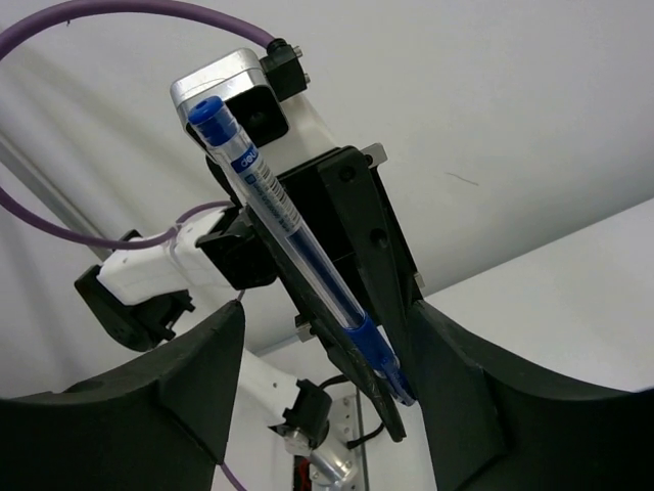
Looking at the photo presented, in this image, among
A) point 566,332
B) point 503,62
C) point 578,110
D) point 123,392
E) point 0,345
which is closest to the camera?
point 123,392

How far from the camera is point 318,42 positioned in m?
0.652

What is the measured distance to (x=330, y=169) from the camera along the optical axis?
184 mm

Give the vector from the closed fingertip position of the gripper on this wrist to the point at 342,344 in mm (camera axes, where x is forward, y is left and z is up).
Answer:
(33, -7, -21)

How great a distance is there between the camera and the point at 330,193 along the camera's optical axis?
0.186m

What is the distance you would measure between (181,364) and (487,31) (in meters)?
0.743

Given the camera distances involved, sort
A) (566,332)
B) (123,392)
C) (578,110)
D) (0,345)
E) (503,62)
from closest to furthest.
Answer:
(123,392) → (566,332) → (503,62) → (578,110) → (0,345)

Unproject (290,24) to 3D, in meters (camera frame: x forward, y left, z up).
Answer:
(0.637, 0.070, 0.361)

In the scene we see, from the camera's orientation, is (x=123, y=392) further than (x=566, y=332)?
No

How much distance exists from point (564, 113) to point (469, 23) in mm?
249

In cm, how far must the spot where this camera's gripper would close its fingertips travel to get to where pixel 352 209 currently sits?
5.6

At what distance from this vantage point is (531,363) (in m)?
0.087

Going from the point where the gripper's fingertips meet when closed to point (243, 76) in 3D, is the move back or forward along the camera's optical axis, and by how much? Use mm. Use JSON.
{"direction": "forward", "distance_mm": 19}

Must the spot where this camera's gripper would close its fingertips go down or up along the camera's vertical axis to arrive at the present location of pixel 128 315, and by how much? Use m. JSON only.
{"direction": "down", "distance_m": 0.053}

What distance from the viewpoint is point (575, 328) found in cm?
61.1

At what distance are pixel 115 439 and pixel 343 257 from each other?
15.4 centimetres

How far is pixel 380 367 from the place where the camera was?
0.150 meters

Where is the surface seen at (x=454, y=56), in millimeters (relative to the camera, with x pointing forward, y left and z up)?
(673, -202, 327)

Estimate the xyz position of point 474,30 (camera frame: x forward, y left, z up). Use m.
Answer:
(0.652, -0.230, 0.361)

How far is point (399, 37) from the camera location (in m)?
0.654

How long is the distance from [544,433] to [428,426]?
0.232ft

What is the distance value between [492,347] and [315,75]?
66.8cm

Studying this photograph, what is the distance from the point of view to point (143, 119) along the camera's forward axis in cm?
70.4

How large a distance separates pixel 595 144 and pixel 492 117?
0.724 ft

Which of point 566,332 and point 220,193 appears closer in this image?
point 566,332

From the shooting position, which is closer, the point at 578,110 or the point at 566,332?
the point at 566,332

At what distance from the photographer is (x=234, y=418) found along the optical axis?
819 mm
